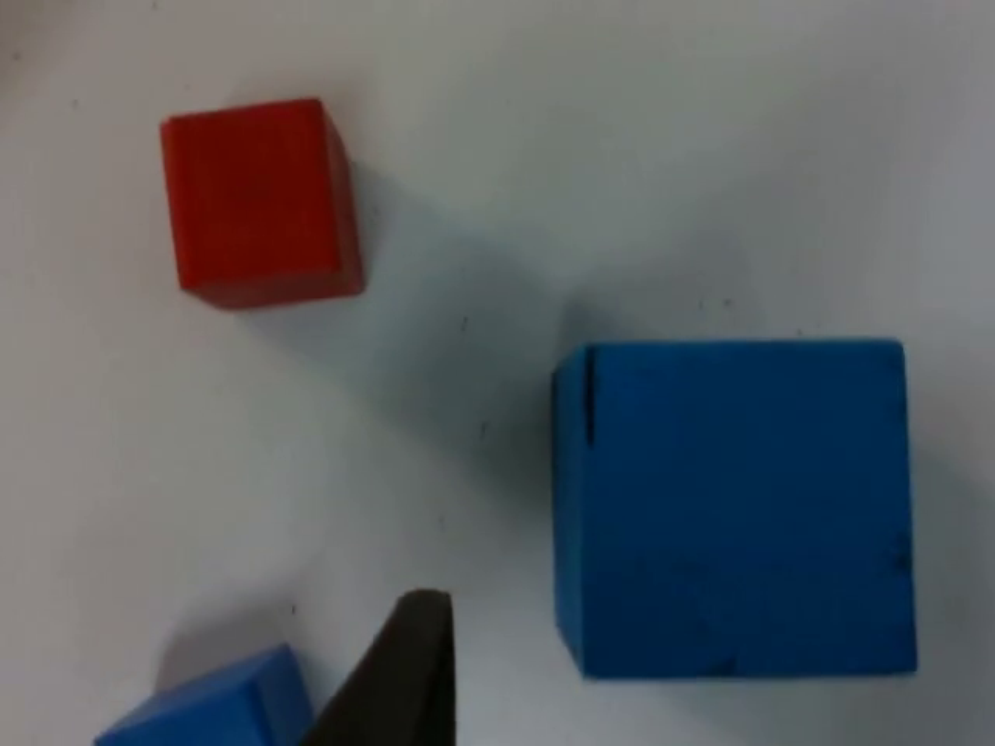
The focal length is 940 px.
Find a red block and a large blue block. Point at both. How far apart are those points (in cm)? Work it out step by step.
Red block: at (257, 193), depth ≈ 16.7 cm
Large blue block: at (731, 504), depth ≈ 14.2 cm
Gap in the image plane ≈ 9.3 cm
Depth gap = 16.7 - 14.2 = 2.5 cm
Distance = sqrt(gap in the image plane^2 + depth gap^2) = sqrt(9.3^2 + 2.5^2) = 9.6 cm
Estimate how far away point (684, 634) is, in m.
0.140
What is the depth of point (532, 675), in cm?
19.1
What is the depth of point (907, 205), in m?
0.202
